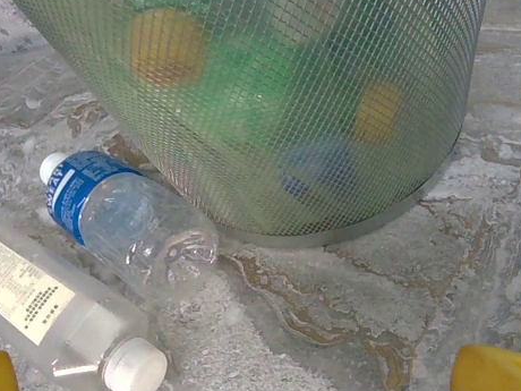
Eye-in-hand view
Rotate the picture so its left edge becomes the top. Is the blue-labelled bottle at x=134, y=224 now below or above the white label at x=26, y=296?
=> Below
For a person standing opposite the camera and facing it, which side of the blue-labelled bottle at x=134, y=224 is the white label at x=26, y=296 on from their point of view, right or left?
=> Right
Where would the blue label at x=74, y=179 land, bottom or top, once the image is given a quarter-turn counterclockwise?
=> Bottom
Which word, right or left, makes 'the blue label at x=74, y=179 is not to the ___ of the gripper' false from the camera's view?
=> Left
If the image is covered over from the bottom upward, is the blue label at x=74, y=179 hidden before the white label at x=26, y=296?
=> No
